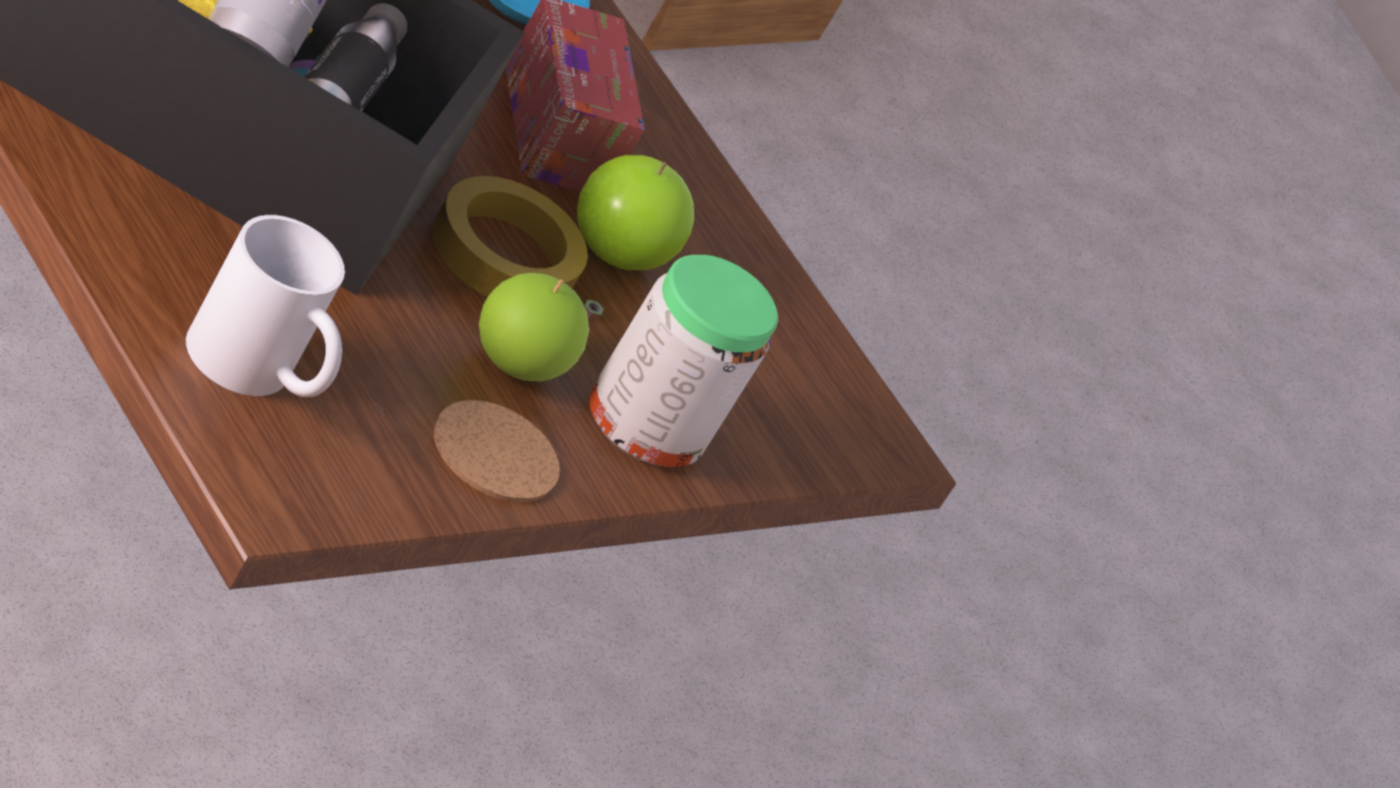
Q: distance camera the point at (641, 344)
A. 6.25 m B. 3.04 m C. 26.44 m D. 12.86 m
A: B
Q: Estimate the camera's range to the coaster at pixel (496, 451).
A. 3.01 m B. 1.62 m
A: A
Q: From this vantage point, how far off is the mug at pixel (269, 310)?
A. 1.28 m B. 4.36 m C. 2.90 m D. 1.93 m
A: C
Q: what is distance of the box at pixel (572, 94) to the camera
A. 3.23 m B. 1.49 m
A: A
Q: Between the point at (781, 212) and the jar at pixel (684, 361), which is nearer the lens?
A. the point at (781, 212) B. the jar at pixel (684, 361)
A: B
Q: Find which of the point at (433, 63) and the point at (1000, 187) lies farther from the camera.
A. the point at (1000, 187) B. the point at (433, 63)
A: A
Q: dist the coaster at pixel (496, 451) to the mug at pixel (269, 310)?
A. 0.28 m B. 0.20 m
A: B
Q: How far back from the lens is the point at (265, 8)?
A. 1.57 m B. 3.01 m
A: B
